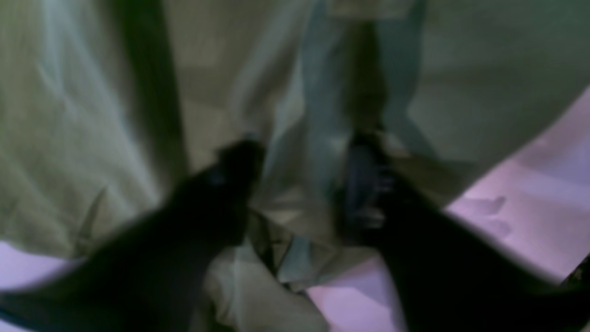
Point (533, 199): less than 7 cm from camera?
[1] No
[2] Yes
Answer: [1]
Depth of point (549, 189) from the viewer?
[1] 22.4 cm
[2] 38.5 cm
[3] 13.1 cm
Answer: [3]
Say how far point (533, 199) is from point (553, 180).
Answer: 1.3 cm.
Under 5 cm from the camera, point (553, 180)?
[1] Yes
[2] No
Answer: [2]
